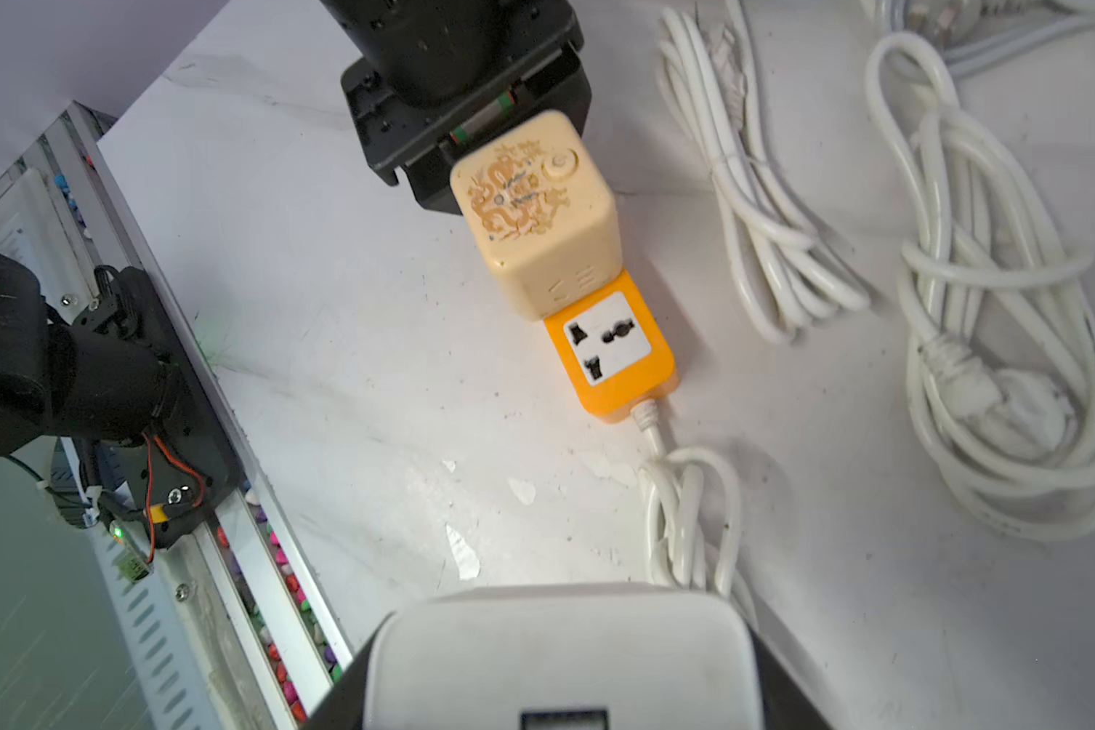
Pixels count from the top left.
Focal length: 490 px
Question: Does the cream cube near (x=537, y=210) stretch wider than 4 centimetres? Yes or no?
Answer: Yes

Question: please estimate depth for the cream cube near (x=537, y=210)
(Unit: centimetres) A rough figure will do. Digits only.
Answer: 20

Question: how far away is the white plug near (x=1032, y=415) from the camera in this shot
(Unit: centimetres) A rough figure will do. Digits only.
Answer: 18

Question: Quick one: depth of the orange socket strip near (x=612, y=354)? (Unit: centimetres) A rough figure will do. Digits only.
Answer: 23

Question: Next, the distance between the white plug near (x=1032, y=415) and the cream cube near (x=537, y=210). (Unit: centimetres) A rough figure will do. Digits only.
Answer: 20

